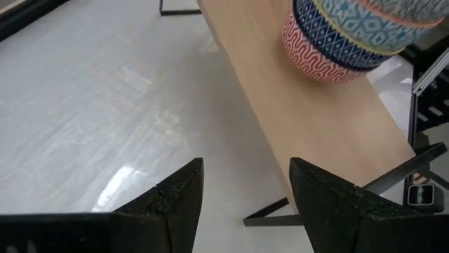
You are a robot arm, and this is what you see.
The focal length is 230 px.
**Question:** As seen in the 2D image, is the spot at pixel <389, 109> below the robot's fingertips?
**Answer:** no

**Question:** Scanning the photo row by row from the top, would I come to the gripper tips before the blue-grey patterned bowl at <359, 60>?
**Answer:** no

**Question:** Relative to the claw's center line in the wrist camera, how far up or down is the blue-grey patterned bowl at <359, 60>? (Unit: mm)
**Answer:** up by 44 millimetres

